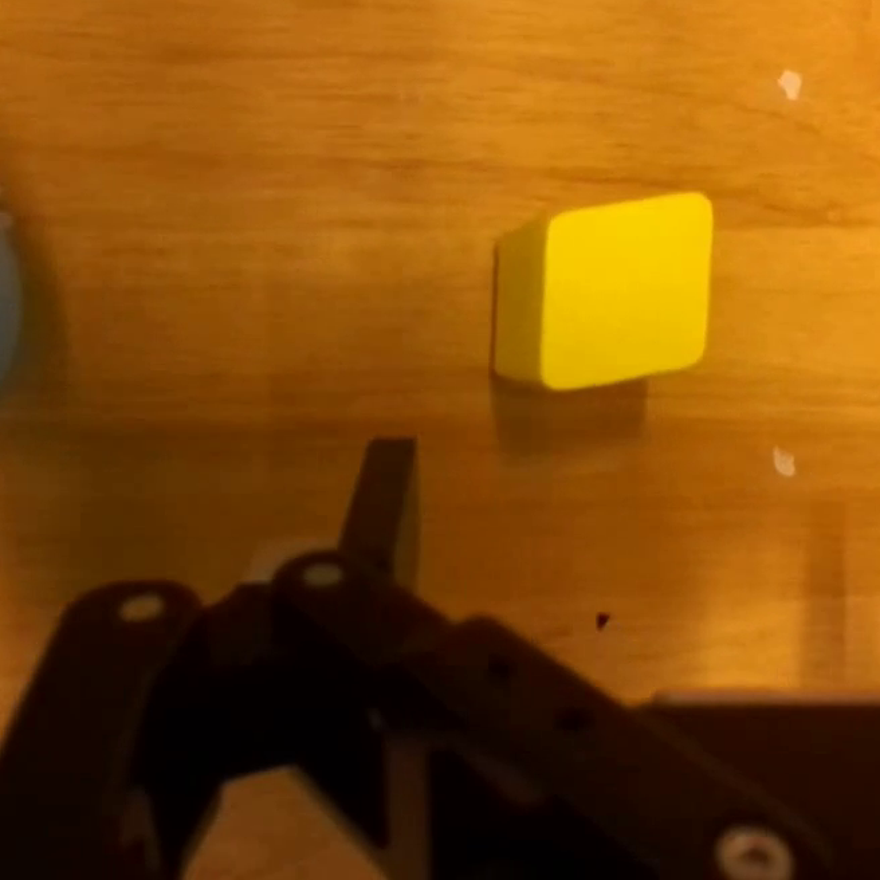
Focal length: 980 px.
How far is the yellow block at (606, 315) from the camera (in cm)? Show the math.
True span ≈ 2.9 cm
Edges: (591, 209), (616, 381)
Span in the image = √((616 − 591)² + (381 − 209)²) = 174 px
Depth = focal length × true span / span in the image = 980 × 2.9 / 174 = 16.3 cm
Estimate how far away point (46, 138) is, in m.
0.183
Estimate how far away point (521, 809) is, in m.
0.080
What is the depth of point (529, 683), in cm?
8.9
